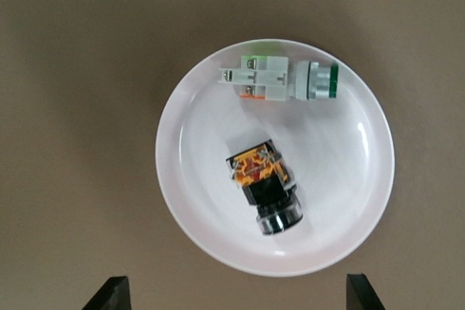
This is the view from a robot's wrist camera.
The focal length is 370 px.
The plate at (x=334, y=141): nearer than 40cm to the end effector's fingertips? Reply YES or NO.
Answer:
YES
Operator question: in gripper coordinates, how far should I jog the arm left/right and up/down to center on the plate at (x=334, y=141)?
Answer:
6.7cm right; 5.0cm up
